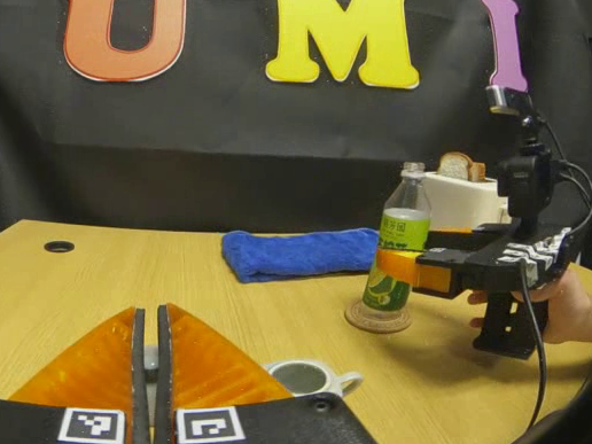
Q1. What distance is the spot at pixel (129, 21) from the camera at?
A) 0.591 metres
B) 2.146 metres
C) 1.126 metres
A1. A

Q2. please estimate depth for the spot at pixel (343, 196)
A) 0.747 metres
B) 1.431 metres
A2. A

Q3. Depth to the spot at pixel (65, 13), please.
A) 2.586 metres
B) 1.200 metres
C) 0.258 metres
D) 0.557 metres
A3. D

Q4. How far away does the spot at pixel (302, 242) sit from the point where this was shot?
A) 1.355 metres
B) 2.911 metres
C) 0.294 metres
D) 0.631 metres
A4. D

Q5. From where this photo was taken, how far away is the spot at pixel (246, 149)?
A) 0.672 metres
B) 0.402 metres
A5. A

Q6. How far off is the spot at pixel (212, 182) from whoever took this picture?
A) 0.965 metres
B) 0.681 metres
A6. B

